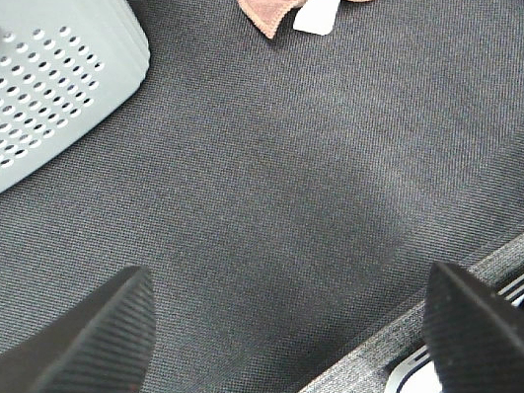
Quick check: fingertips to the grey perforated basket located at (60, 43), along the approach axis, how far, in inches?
6.6 in or so.
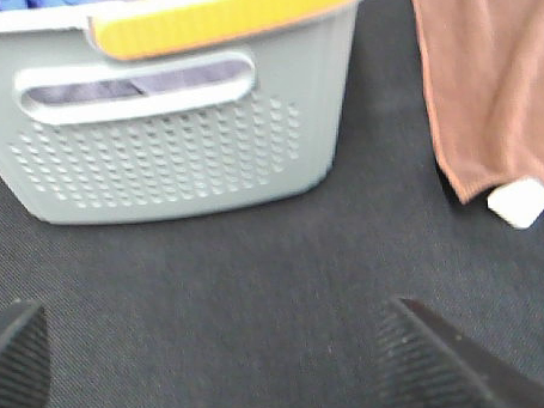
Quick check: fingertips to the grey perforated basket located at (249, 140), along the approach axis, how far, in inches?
9.5 in or so.
